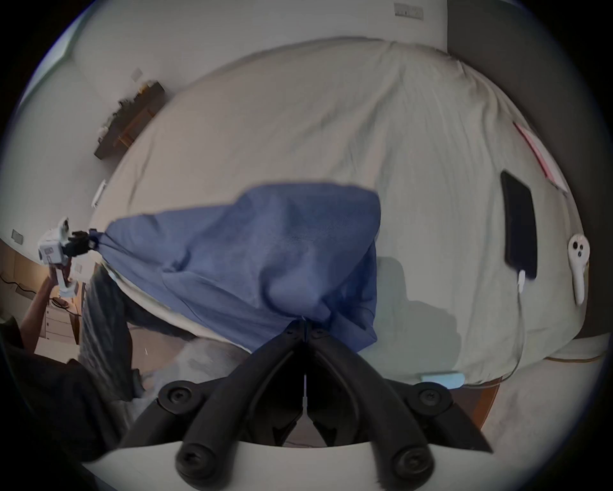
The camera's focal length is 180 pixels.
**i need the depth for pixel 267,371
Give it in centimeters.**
6 cm

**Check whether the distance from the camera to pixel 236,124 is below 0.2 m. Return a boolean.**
false

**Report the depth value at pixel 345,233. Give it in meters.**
0.14 m

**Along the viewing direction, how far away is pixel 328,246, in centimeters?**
14 cm

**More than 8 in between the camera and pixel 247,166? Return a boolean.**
true

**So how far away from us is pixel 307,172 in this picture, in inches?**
9 in

